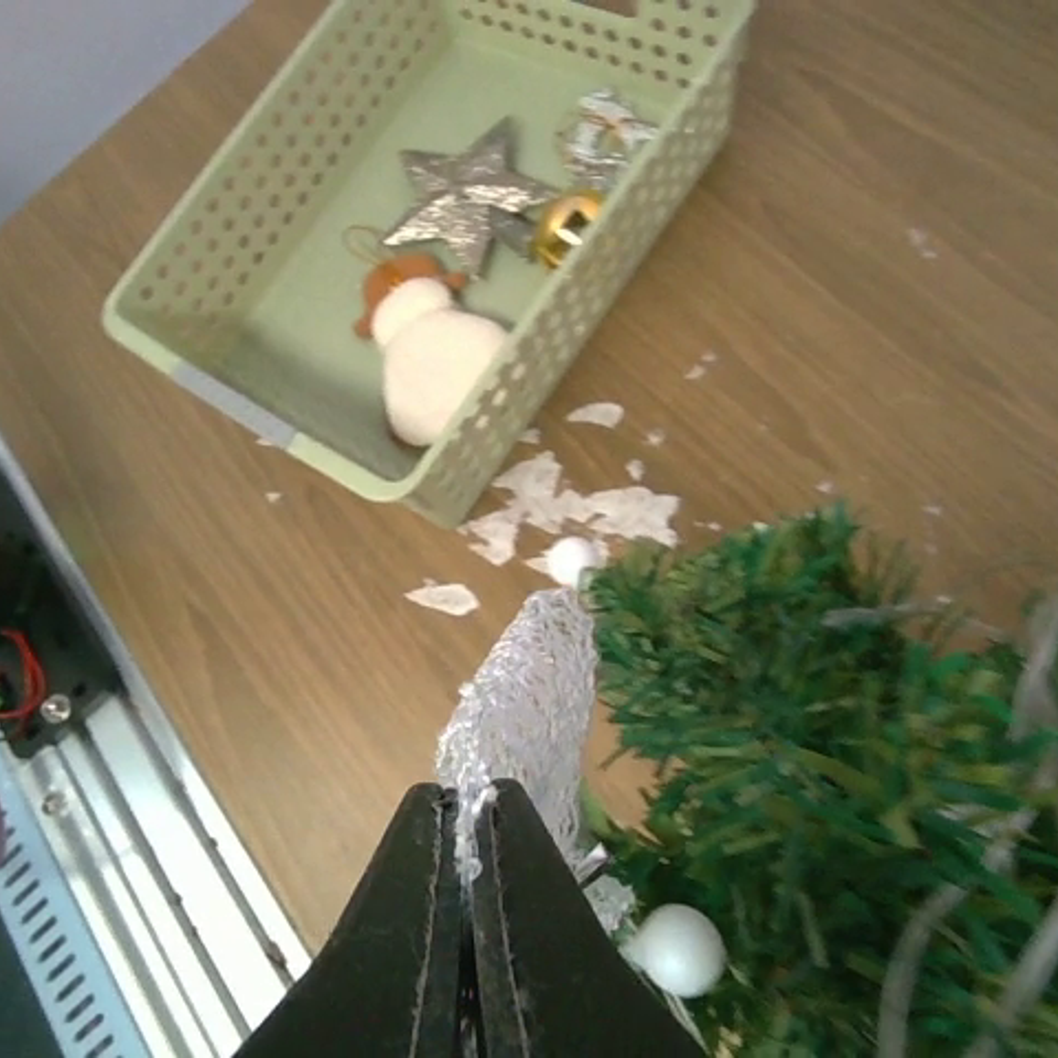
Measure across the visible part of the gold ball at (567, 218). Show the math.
Real size ≈ 4.0 cm
Edges: (542, 262), (584, 189)
Size in the image = √((584 - 542)² + (262 - 189)²) = 84 px
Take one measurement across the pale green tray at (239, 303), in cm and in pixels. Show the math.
Real size ≈ 21.3 cm
Edges: (285, 68), (615, 295)
Size in the image = √((615 - 285)² + (295 - 68)²) = 401 px
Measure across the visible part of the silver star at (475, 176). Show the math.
Real size ≈ 8.4 cm
Edges: (409, 243), (512, 140)
Size in the image = √((512 - 409)² + (243 - 140)²) = 146 px
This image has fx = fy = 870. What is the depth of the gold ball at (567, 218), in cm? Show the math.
Distance from the camera = focal length · real size / size in the image = 870 · 4.0 / 84 = 41.4 cm
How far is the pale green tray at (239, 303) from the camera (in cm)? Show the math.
Distance from the camera = focal length · real size / size in the image = 870 · 21.3 / 401 = 46.2 cm
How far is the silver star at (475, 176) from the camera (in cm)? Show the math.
Distance from the camera = focal length · real size / size in the image = 870 · 8.4 / 146 = 50.1 cm
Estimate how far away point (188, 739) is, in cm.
44.3
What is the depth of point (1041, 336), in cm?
38.7
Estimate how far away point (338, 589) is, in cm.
44.5
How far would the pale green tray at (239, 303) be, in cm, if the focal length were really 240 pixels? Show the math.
Distance from the camera = focal length · real size / size in the image = 240 · 21.3 / 401 = 12.7 cm
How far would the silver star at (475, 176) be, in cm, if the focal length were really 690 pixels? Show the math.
Distance from the camera = focal length · real size / size in the image = 690 · 8.4 / 146 = 39.7 cm
